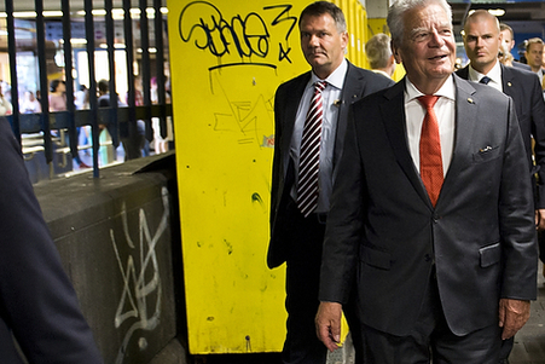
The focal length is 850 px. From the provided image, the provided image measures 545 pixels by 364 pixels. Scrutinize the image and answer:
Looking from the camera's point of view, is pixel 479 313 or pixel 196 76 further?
pixel 196 76

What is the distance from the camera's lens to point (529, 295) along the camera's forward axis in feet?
9.91

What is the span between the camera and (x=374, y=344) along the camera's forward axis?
3020 millimetres

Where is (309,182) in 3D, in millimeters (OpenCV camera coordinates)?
(175, 0, 3946)

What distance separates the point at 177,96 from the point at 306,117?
1.49m

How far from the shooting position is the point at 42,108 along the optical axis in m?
4.66

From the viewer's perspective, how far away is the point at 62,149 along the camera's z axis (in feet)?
19.2

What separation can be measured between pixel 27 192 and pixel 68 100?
3576 millimetres

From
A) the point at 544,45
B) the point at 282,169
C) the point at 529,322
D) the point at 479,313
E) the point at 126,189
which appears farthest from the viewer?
the point at 544,45

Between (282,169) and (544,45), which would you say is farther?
(544,45)

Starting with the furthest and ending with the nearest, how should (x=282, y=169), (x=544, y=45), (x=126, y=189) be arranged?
1. (x=544, y=45)
2. (x=126, y=189)
3. (x=282, y=169)

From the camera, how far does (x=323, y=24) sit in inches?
159

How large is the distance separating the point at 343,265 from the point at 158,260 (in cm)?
232

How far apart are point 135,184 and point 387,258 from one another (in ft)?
7.74

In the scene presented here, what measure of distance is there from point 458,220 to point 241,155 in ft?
8.22

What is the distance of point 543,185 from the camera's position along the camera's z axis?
4768 millimetres

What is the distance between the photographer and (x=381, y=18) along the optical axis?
1252 centimetres

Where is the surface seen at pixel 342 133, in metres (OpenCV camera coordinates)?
(0.33, -0.22, 3.98)

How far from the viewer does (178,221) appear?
5659 millimetres

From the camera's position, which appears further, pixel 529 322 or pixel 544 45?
pixel 544 45

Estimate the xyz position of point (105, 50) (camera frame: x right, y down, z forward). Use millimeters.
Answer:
(-1104, -882, 5986)

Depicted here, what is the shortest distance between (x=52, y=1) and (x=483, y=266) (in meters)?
8.13

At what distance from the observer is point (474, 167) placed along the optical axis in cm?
295
